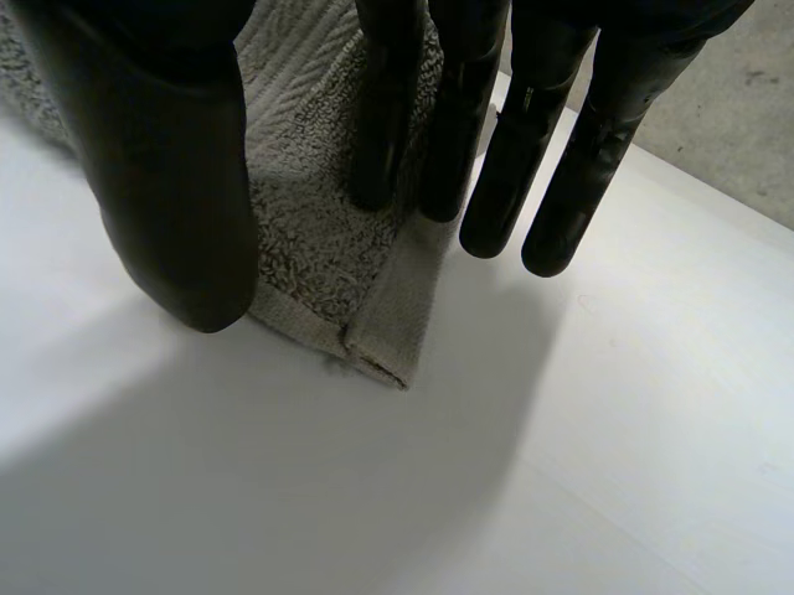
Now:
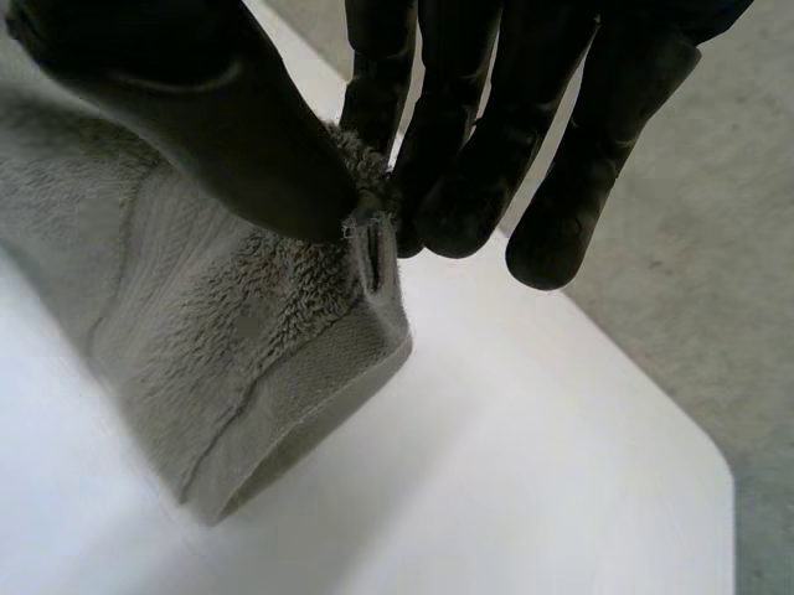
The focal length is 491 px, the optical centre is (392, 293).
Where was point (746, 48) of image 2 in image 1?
out of view
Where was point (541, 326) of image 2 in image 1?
[645, 174]
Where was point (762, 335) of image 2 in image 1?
out of view
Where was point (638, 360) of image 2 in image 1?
[750, 201]
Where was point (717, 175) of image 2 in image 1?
out of view
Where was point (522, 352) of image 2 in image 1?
[647, 195]
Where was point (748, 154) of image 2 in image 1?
out of view
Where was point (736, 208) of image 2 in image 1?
out of view
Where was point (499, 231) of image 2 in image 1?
hidden
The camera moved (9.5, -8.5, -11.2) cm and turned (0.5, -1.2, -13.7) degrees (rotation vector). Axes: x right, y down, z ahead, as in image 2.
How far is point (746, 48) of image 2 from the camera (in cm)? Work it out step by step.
In image 1: out of view, so can't triangulate
Estimated depth: about 49.0 cm
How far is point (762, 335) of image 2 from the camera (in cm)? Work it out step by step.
In image 1: out of view, so can't triangulate
Estimated depth: about 54.7 cm
